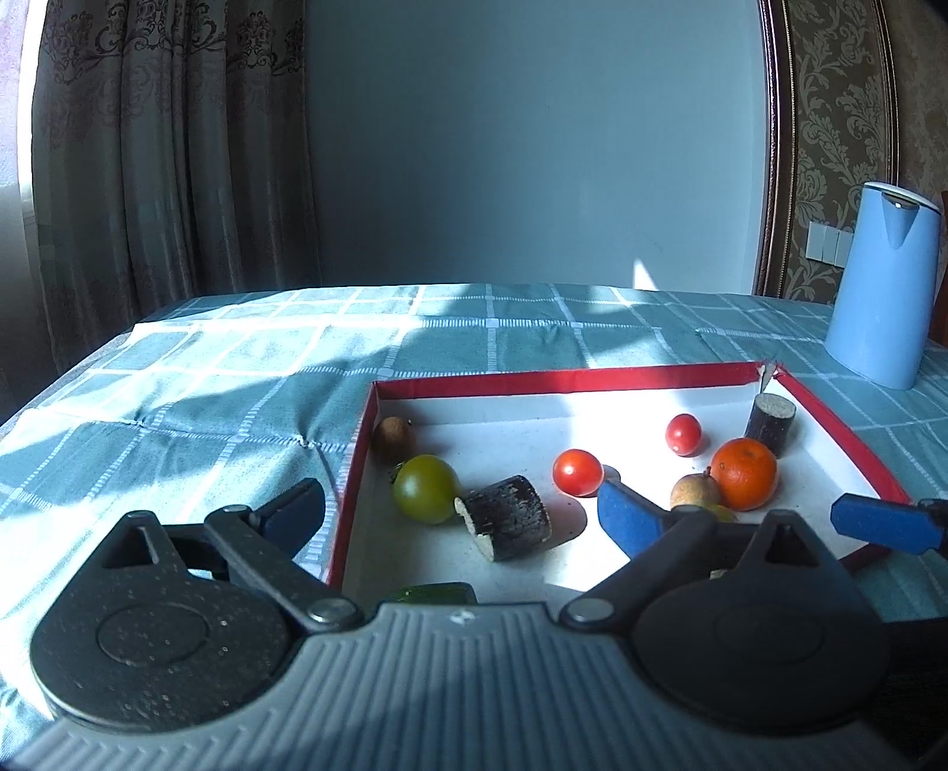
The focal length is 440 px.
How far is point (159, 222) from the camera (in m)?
0.678
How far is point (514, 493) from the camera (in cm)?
18.9
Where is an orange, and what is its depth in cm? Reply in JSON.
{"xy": [742, 467], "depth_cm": 20.5}
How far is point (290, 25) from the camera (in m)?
0.915
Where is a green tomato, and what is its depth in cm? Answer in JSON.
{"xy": [426, 488], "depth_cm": 20.6}
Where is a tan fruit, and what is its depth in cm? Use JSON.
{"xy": [696, 488], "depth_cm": 20.1}
